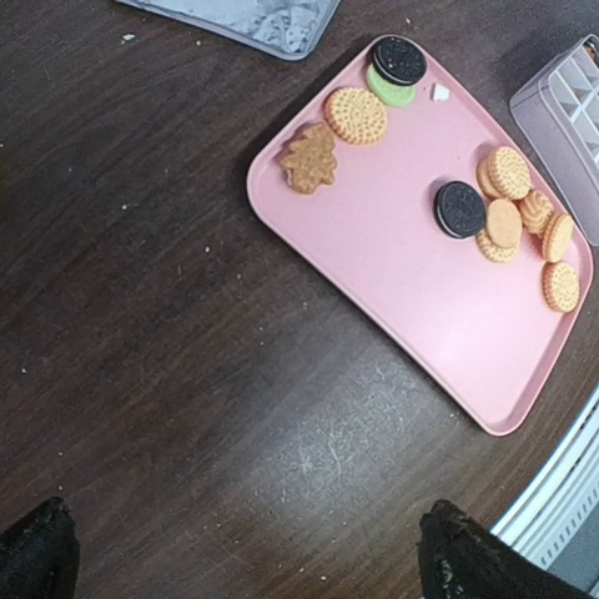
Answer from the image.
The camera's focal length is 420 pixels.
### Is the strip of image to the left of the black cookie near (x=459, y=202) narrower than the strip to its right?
no

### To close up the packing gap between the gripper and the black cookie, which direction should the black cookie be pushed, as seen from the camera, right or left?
left

